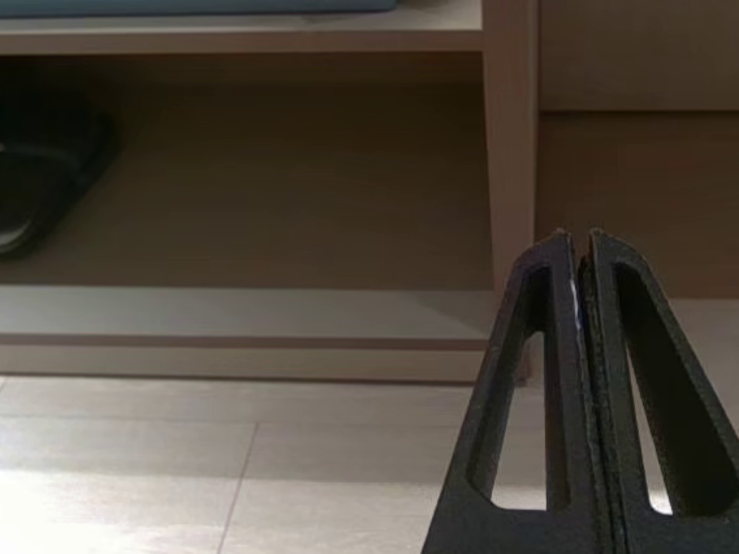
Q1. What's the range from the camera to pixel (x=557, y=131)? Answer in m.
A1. Looks like 1.223 m.

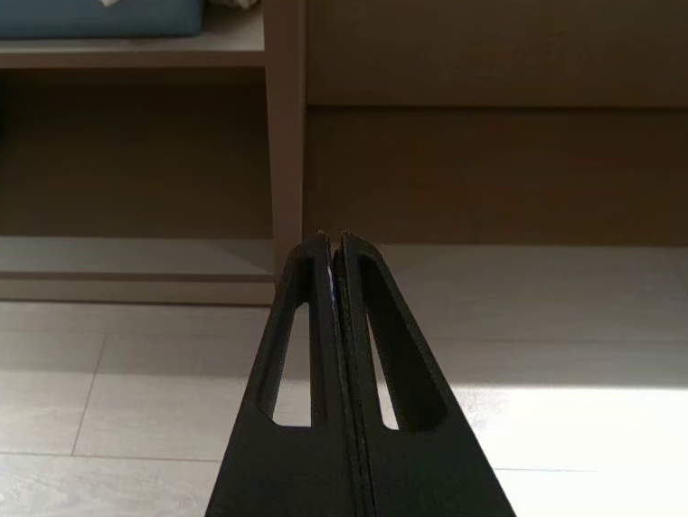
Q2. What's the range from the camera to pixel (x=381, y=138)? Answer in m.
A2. Looks like 1.187 m.

